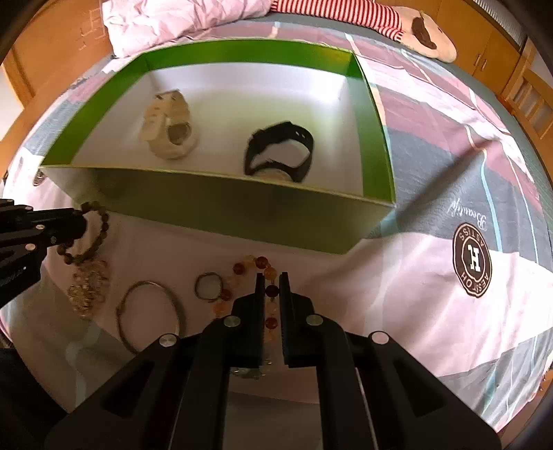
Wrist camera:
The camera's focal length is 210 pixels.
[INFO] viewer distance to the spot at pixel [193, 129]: 19.3 cm
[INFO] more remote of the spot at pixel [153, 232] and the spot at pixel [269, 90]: the spot at pixel [269, 90]
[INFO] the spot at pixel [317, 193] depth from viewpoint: 8.7 cm
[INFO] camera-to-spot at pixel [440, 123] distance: 23.6 cm
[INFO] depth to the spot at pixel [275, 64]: 19.8 cm
